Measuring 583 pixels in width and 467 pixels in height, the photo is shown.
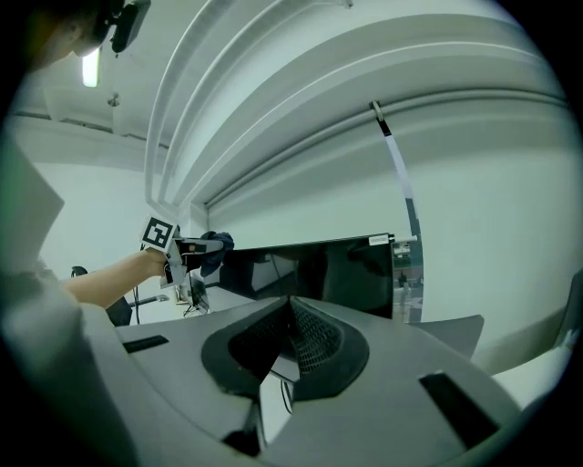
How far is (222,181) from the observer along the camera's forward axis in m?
1.077

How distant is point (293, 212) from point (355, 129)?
534mm

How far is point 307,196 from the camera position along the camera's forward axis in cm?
71.1

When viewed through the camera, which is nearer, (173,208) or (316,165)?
(316,165)

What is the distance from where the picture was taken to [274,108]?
58.3cm

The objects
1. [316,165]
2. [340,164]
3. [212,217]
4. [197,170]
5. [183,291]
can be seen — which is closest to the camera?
[340,164]

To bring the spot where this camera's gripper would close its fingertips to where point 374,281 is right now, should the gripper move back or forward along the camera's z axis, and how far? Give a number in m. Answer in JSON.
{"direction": "forward", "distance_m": 0.050}

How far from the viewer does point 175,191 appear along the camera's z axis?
151.8 centimetres

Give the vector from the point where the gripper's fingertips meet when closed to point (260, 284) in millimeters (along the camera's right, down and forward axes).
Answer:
(-56, 59, 172)

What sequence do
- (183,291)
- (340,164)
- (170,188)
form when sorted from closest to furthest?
(340,164) < (183,291) < (170,188)

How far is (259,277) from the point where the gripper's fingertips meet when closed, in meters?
0.190

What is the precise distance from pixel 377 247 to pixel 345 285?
0.222ft

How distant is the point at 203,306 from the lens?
2.908 feet

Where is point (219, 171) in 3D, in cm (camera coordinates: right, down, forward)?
(-54.5, -45.0, 93.3)

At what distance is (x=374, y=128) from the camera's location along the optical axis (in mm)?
492

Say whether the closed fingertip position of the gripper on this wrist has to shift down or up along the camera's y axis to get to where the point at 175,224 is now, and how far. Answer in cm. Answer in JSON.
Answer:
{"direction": "up", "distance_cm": 6.6}

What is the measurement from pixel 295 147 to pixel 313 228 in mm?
479

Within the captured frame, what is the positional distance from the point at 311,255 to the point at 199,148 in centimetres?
131.7

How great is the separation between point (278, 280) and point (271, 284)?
0.020m

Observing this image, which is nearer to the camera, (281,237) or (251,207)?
(281,237)

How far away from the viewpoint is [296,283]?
0.226 m

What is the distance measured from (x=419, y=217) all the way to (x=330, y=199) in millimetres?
386

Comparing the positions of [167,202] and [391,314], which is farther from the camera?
[167,202]

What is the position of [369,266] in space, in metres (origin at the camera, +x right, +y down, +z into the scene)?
(0.101, 0.046, 0.160)

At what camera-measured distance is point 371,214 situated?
52.2 centimetres

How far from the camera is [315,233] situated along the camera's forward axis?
26.62 inches

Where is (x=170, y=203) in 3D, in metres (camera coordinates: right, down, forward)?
(-1.973, -0.448, 1.824)
